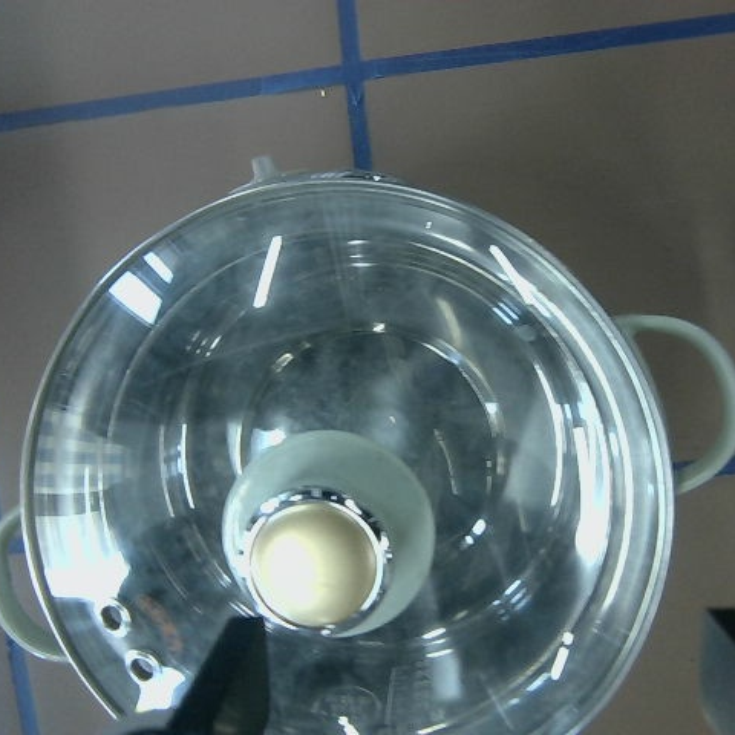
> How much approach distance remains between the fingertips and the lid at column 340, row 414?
8 in
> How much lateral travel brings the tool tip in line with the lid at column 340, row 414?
Left by 2 in
